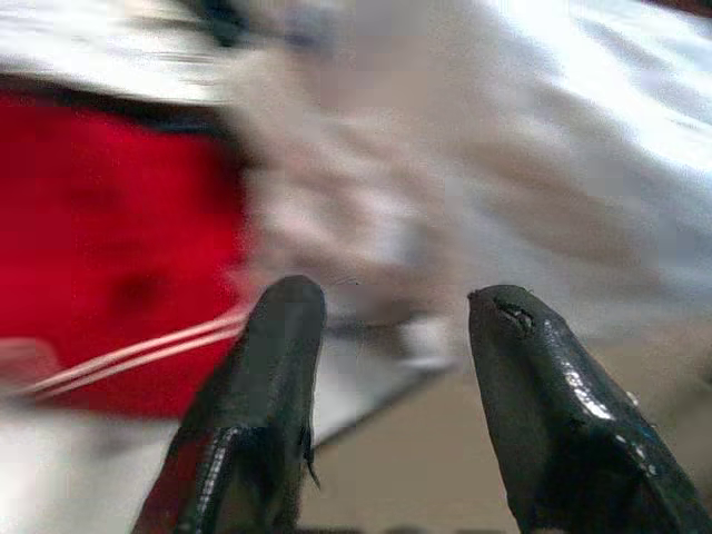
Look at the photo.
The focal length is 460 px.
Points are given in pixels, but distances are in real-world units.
Prompt: How far is the spot at pixel column 203, row 391 to the spot at pixel column 122, row 20?
Response: 32.8cm

Prompt: Compare the spot at pixel column 484, row 298 with the spot at pixel column 203, row 391: which one is closer to the camera?
Response: the spot at pixel column 203, row 391

Prompt: Would the spot at pixel column 319, row 320 be farther from the viewpoint than the spot at pixel column 122, row 20? Yes or no?
Response: no

Prompt: Is the spot at pixel column 554, row 397 nearer the camera than the spot at pixel column 118, row 46, or is it the reverse?
Response: the spot at pixel column 554, row 397

Prompt: How long would a straight line from the spot at pixel column 484, row 298 to the spot at pixel column 63, row 385 be?
Response: 19.0cm

